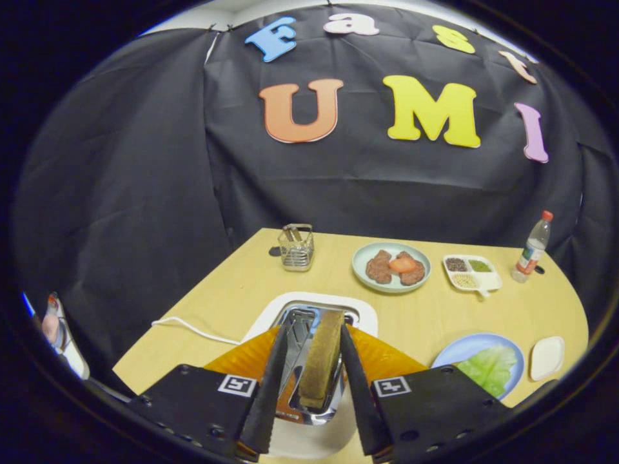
What depth would a depth sensor at the camera report for the spot at pixel (214, 289)? Answer in a sentence. Answer: Its depth is about 17.9 in.
How far is the blue plate near (459, 350) away from the spot at pixel (489, 160)? Answer in a sentence. Answer: The distance is about 29.4 in.
Give the depth of the blue plate near (459, 350) relative to the camera. Answer in a sentence. Answer: It's 8.8 in away.
Is the table near (227, 290) more distant from the camera than 30 in? Yes or no? Answer: No.
what is distance of the spot at pixel (365, 93) to the camera
Tell me briefly. Answer: 21.9 in.
